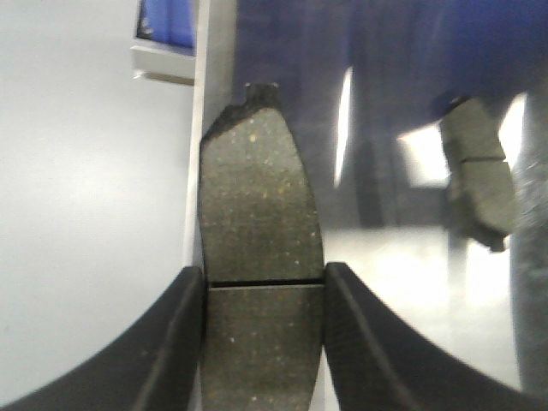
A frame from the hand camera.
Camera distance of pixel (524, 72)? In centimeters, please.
33.3
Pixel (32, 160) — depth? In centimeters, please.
110.2
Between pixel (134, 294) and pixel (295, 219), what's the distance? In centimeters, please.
98.7
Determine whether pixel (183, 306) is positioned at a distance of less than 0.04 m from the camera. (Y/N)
N
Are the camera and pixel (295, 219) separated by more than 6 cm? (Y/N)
Y
